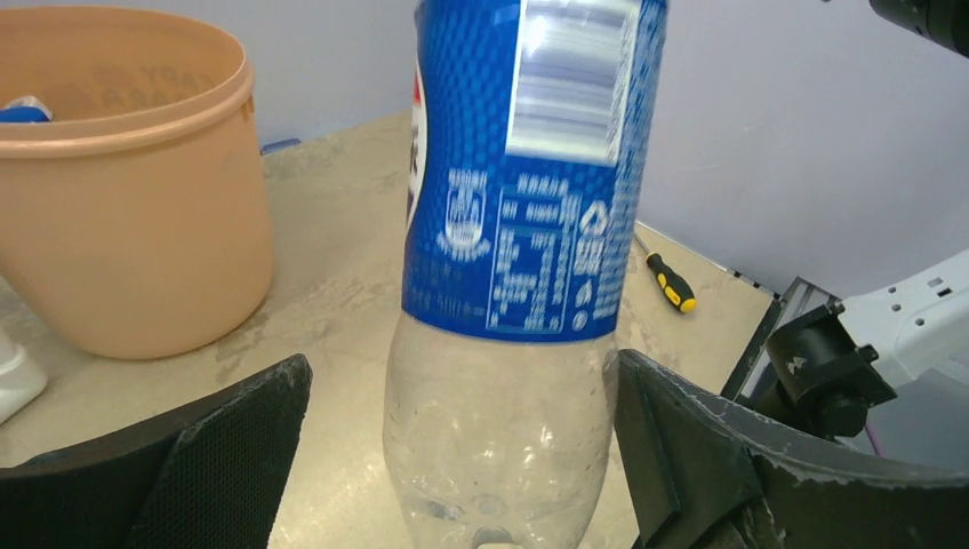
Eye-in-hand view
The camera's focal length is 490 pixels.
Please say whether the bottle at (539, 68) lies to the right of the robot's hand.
yes
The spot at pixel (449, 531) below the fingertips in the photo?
yes
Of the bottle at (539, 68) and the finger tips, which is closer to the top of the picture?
the bottle at (539, 68)
